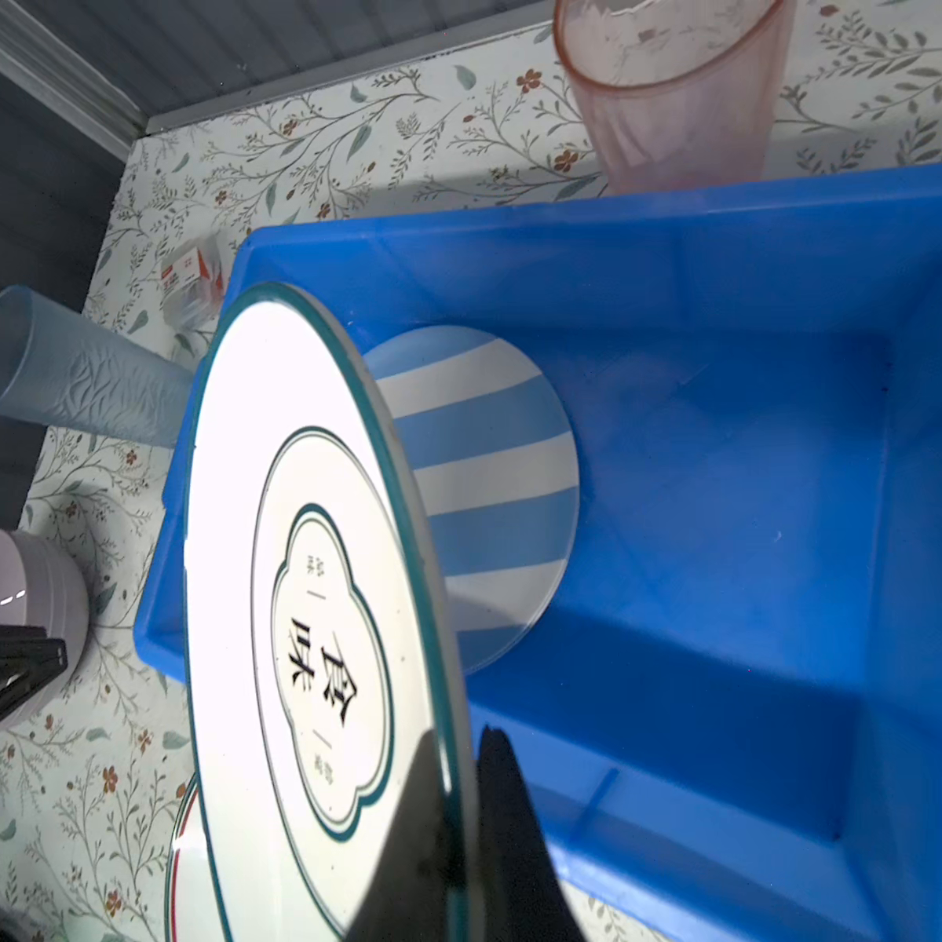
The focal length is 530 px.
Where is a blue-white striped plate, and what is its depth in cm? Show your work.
Position in the image: (481, 420)
Endpoints: (445, 325), (539, 616)
Apparent span = √((539 - 445)² + (616 - 325)²) = 306 px
Physical span ≈ 17.4 cm
Depth = focal length × physical span / apparent span = 530 × 17.4 / 306 = 30.1 cm
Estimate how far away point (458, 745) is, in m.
0.074
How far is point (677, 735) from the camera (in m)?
0.250
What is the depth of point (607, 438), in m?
0.293
